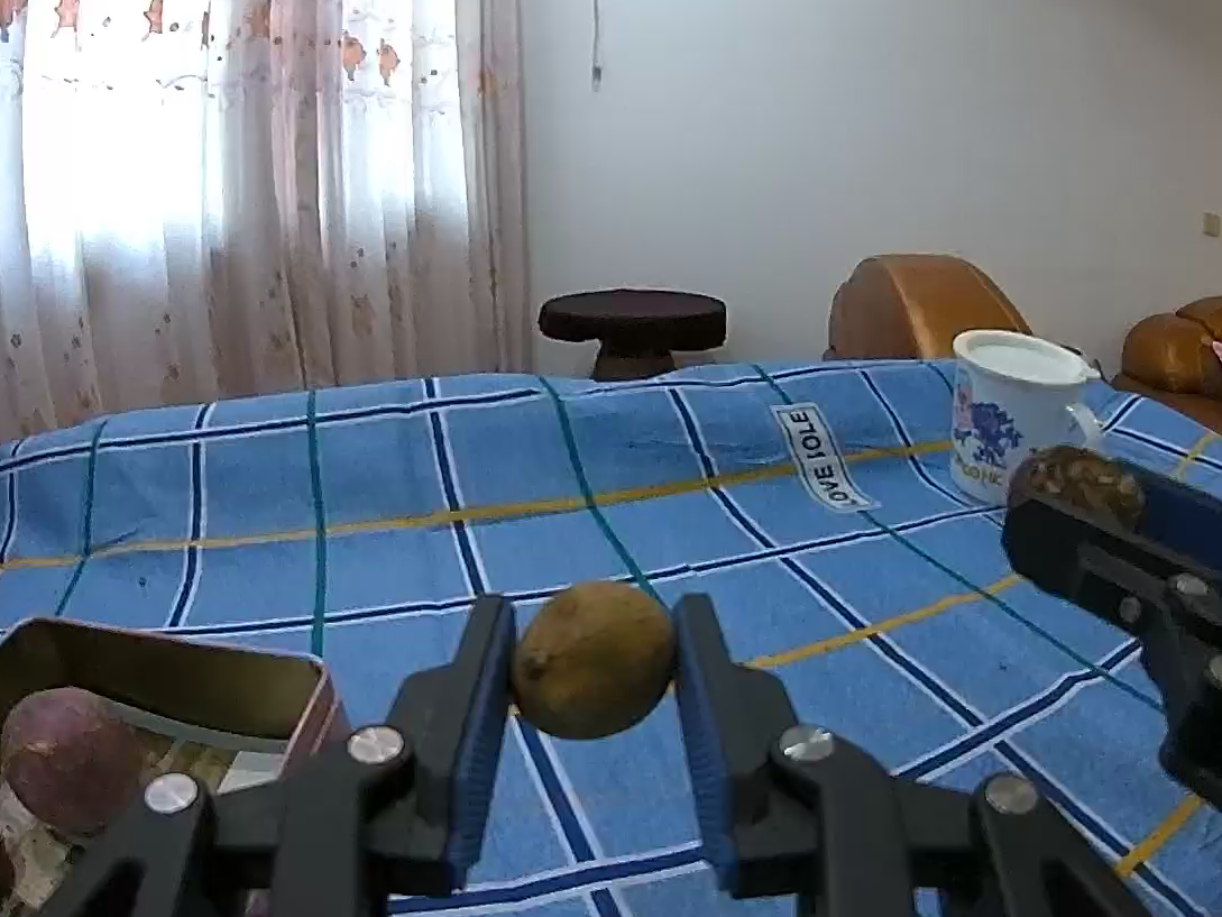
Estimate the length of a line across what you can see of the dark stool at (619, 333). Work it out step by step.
Real span ≈ 57.0 cm
Edges: (546, 338), (726, 328)
Span in the image = sqrt((726 - 546)^2 + (338 - 328)^2) = 180 px
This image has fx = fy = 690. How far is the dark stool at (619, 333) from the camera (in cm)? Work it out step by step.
Depth = focal length * real span / span in the image = 690 * 57.0 / 180 = 218.5 cm
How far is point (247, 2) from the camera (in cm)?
106.9
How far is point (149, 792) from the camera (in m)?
0.061
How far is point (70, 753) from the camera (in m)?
0.147
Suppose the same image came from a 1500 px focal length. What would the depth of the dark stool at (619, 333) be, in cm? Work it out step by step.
Depth = focal length * real span / span in the image = 1500 * 57.0 / 180 = 475.0 cm
